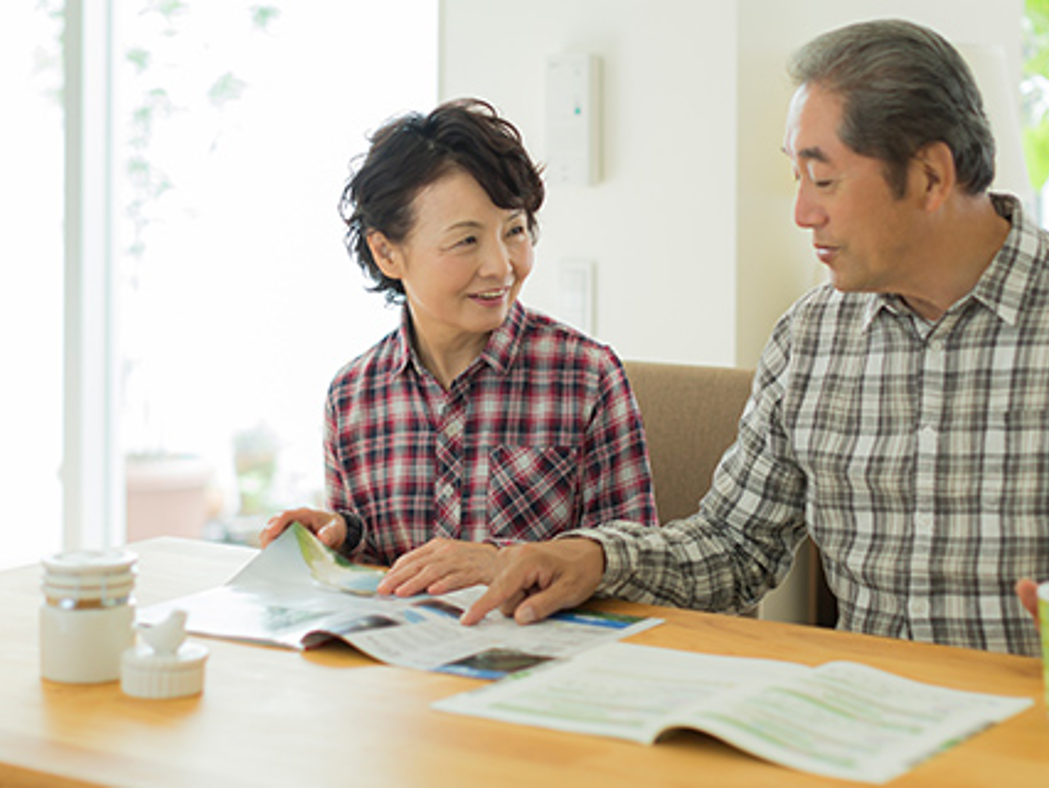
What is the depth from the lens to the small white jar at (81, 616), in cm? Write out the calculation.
Opposite edges: (87, 549), (87, 684)
True span across the line of sight ≈ 10.9 cm
Span in pixels = 684 - 549 = 135 px
Focal length ≈ 1600 px
Depth = focal length · true span / span in pixels = 1600 · 10.9 / 135 = 129.2 cm
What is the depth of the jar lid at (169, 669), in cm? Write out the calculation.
Opposite edges: (119, 676), (207, 667)
True span across the line of sight ≈ 6.9 cm
Span in pixels = √((207 - 119)² + (676 - 667)²) = 88 px
Depth = focal length · true span / span in pixels = 1600 · 6.9 / 88 = 125.5 cm
